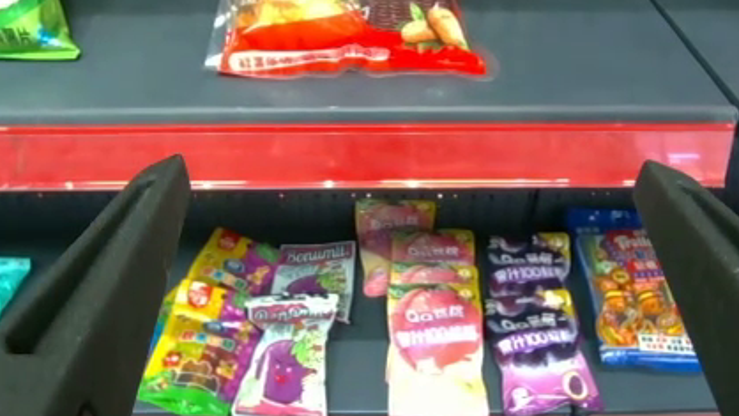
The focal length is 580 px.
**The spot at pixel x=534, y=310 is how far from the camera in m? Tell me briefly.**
About 0.726 meters.

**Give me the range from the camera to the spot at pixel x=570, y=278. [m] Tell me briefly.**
The spot at pixel x=570, y=278 sits about 0.763 meters away.

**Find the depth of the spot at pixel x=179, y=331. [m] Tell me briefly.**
Roughly 0.699 meters from the viewpoint.

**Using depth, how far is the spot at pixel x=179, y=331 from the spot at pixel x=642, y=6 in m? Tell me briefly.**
Roughly 0.594 meters.

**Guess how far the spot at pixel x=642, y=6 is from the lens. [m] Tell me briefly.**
The spot at pixel x=642, y=6 sits about 0.467 meters away.

